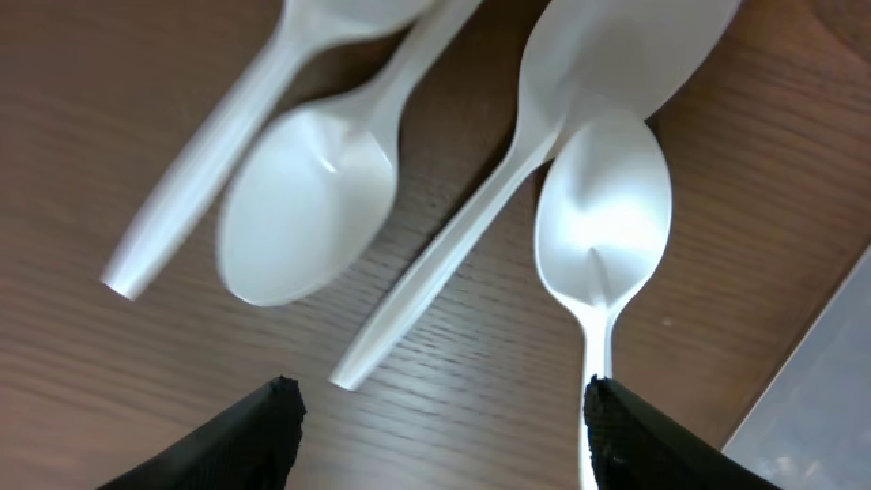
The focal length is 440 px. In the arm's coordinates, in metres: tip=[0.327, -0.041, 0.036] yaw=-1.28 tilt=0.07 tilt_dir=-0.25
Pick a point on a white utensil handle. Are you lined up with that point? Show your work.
White utensil handle: at (413, 294)
Going straight down, the gripper lands at: (430, 293)
Error right in the image: about -0.005 m
Error up in the image: about 0.000 m
Image right, in the arm's axes = (cos(yaw), sin(yaw)) = (cos(-1.28), sin(-1.28)) = (0.287, -0.958)
Image up, in the arm's axes = (-sin(yaw), cos(yaw)) = (0.958, 0.287)
Move = error right * image right + error up * image up = -0.005 * (0.287, -0.958) + 0.000 * (0.958, 0.287) = (-0.001, 0.005) m
Goal = tip + move = (0.327, -0.041) + (-0.001, 0.005) = (0.326, -0.036) m
Length of the move = sqrt((-0.001)^2 + 0.005^2) = 0.005 m
Lined up (within 0.02 m)? 0.005 < 0.02, so yes
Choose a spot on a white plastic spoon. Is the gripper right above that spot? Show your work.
White plastic spoon: at (313, 188)
Going straight down, the gripper lands at: (430, 293)
Error right in the image: about -0.031 m
Error up in the image: about 0.036 m
Image right, in the arm's axes = (cos(yaw), sin(yaw)) = (cos(-1.28), sin(-1.28)) = (0.287, -0.958)
Image up, in the arm's axes = (-sin(yaw), cos(yaw)) = (0.958, 0.287)
Move = error right * image right + error up * image up = -0.031 * (0.287, -0.958) + 0.036 * (0.958, 0.287) = (0.026, 0.040) m
Goal = tip + move = (0.327, -0.041) + (0.026, 0.040) = (0.353, -0.001) m
Length of the move = sqrt(0.026^2 + 0.040^2) = 0.048 m
Lined up (within 0.02 m)? 0.048 >= 0.02, so no
